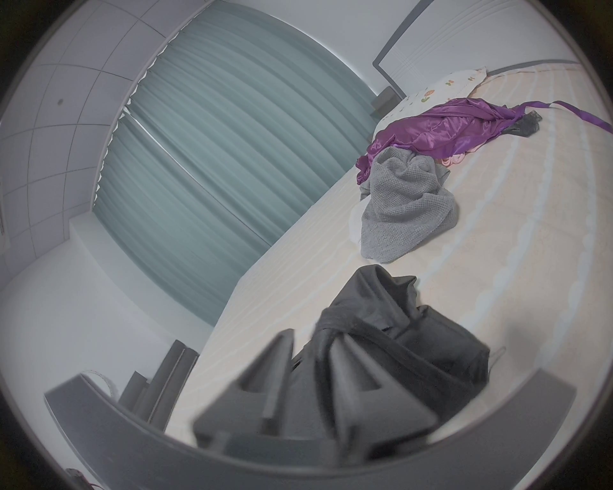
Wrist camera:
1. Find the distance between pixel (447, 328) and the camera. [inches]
It's roughly 4.4 in from the lens.
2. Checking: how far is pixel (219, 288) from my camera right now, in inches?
Around 71.8 in.
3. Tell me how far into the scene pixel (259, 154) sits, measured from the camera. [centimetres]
It's 127.4 cm away.
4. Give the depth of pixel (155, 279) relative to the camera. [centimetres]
The depth is 177.7 cm.
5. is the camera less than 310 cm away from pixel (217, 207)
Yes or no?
Yes.
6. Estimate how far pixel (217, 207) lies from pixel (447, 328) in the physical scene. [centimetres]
170.9 cm or so.
